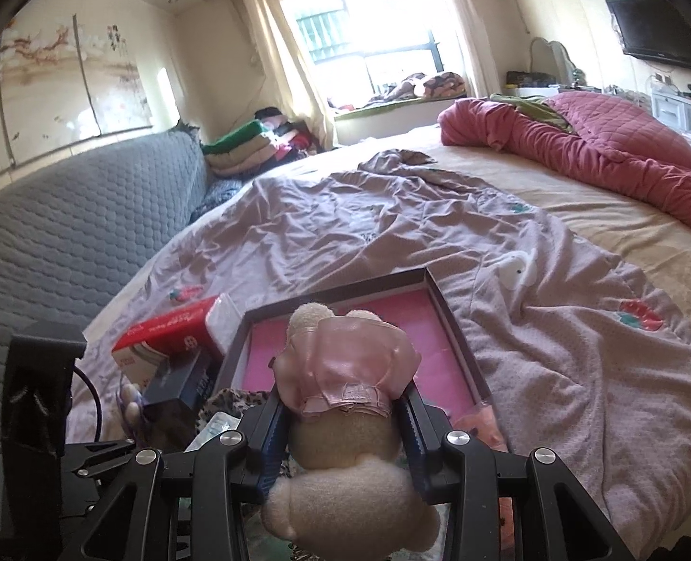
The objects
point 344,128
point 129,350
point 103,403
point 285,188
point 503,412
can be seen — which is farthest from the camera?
point 344,128

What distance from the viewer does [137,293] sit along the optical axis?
0.61 metres

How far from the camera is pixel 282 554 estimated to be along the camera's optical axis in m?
0.11

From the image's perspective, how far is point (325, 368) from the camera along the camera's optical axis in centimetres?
10.0

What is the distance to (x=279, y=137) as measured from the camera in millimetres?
1868

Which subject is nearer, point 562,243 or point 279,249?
point 562,243

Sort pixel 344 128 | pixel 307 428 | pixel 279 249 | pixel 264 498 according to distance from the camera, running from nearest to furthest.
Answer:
pixel 264 498
pixel 307 428
pixel 279 249
pixel 344 128

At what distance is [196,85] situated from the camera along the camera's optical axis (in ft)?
7.11

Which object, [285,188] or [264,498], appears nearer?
[264,498]

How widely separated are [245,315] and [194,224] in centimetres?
107.9

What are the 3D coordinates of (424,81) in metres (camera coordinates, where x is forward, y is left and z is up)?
(2.415, -0.782, 2.034)

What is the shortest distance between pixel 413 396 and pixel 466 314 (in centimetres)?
20.4

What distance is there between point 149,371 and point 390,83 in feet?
12.22

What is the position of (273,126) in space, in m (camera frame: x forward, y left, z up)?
(2.097, 0.573, 1.250)

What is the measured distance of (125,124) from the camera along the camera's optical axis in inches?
46.77

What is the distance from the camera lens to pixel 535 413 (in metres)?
0.16

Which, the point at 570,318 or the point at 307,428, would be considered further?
the point at 570,318

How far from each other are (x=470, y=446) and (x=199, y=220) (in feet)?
4.53

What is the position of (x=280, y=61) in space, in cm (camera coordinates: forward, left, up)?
(206.8, 57.5, 198.6)

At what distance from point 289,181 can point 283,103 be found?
203.4cm

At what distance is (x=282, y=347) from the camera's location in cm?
31.3

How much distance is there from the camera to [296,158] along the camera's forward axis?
1.89m

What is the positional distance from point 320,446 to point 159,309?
0.57 m
